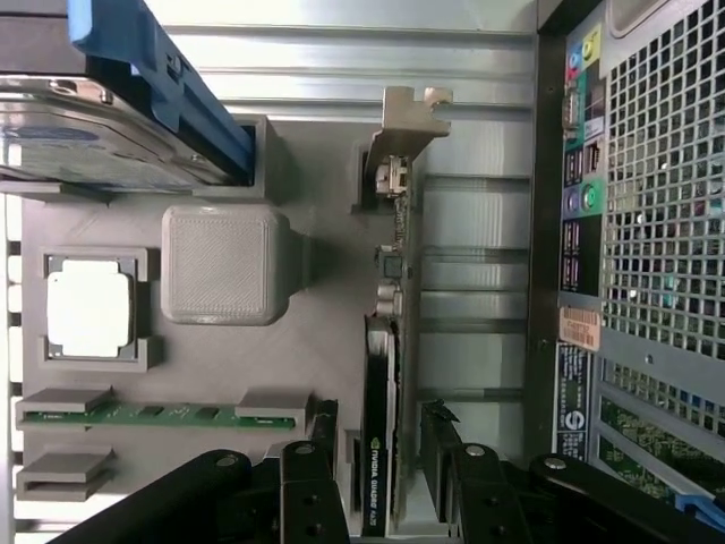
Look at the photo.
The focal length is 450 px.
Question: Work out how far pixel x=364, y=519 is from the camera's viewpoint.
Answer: Estimated at 17.6 cm.

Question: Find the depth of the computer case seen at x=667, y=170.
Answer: I'd say 15.5 cm.

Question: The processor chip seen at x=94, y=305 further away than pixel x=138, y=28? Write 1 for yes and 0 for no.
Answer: 1

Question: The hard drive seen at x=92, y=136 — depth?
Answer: The depth is 12.9 cm.

